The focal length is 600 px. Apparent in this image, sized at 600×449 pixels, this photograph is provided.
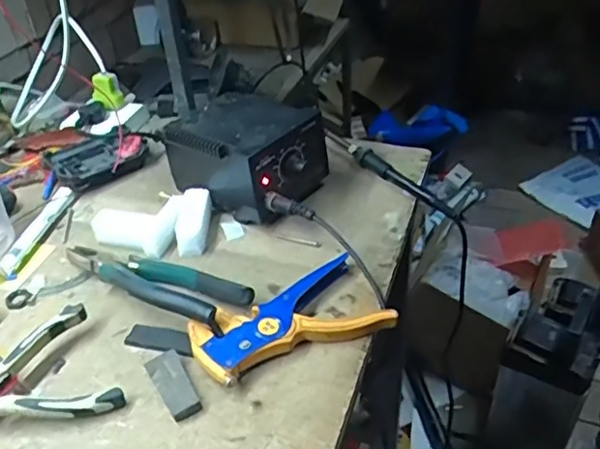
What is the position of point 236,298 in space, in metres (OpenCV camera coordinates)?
(-0.057, 0.066, 0.534)

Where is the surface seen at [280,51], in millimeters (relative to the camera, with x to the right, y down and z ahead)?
(-35, -304, 1048)

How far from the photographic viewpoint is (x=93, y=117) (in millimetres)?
778

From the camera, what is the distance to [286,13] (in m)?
1.056

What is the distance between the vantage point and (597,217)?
63.09 inches

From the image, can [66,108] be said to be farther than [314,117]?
Yes

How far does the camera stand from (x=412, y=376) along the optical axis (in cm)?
126.9

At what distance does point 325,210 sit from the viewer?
0.637 meters

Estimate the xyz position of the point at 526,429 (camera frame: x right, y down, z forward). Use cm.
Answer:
(43.8, 39.5, 114.9)

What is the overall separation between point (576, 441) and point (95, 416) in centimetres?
108.0

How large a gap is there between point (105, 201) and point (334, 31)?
92.5 cm

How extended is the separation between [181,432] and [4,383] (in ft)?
0.479

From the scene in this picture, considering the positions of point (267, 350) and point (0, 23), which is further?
point (0, 23)

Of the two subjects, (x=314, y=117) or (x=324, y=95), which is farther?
(x=324, y=95)

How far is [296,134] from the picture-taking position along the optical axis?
611 mm

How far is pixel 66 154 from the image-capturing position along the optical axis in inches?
27.95

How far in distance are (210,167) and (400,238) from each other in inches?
8.21

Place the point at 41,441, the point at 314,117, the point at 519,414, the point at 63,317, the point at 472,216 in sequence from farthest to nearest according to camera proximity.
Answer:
the point at 472,216, the point at 519,414, the point at 314,117, the point at 63,317, the point at 41,441

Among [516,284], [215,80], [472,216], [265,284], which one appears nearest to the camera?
[265,284]

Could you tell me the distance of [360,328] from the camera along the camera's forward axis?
1.630ft

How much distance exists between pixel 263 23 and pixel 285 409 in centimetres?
98.0

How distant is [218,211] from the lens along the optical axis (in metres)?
0.649

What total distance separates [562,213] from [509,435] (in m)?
0.860
